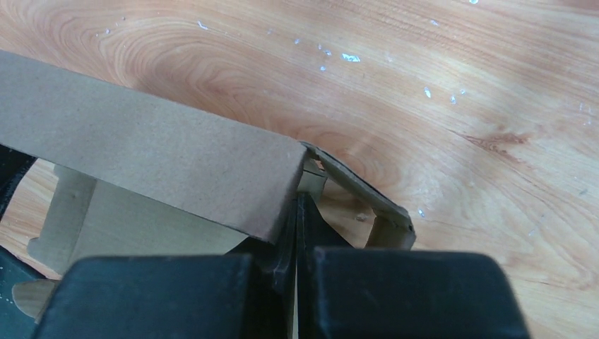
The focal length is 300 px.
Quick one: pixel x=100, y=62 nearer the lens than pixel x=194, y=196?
no
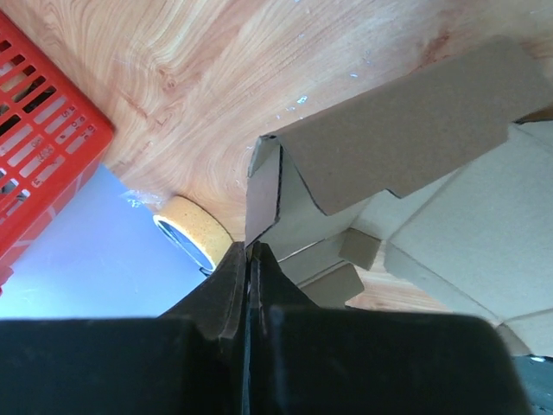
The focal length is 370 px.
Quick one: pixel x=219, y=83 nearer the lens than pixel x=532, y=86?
no
